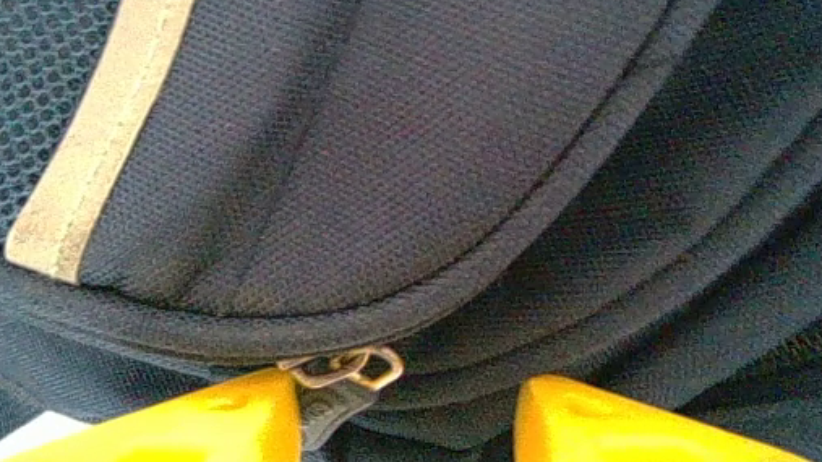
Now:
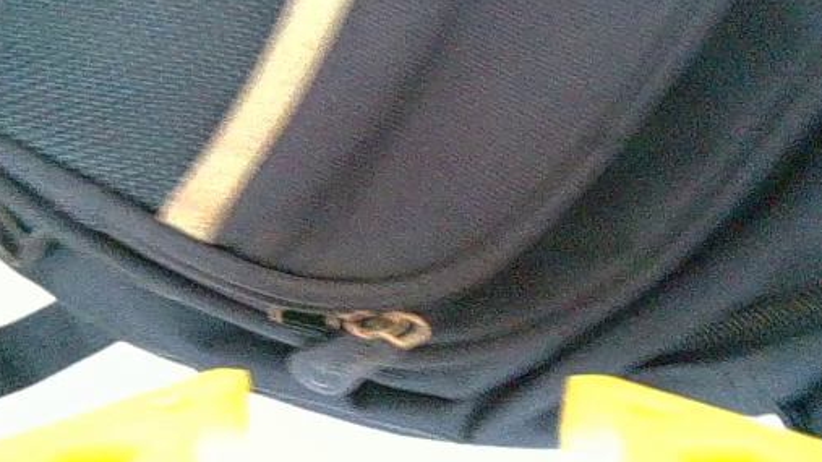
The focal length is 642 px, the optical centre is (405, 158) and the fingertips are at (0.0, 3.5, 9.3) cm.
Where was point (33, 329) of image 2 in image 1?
out of view
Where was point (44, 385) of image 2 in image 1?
out of view
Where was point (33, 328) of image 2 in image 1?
out of view
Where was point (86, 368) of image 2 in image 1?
[15, 442]
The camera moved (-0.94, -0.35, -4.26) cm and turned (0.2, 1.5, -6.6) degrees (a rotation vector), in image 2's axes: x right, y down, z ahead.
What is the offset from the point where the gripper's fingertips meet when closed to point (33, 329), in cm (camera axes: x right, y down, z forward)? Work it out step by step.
In image 1: out of view, so can't triangulate
Estimated depth ≈ 22.2 cm
Right of the camera ≈ -13.0 cm
Down from the camera ≈ 6.0 cm
From the fingertips = (right, down, depth) − fingertips = (-13.0, 6.0, 22.2) − (0.0, 3.5, 9.3) = (-13.0, 2.5, 12.9) cm
Between the fingers? no
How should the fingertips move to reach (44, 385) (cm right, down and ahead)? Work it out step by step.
In image 1: out of view, so can't triangulate
Estimated depth ≈ 22.5 cm
Right of the camera ≈ -12.8 cm
Down from the camera ≈ 8.0 cm
From the fingertips = (right, down, depth) − fingertips = (-12.8, 8.0, 22.5) − (0.0, 3.5, 9.3) = (-12.8, 4.5, 13.2) cm
Between the fingers? no
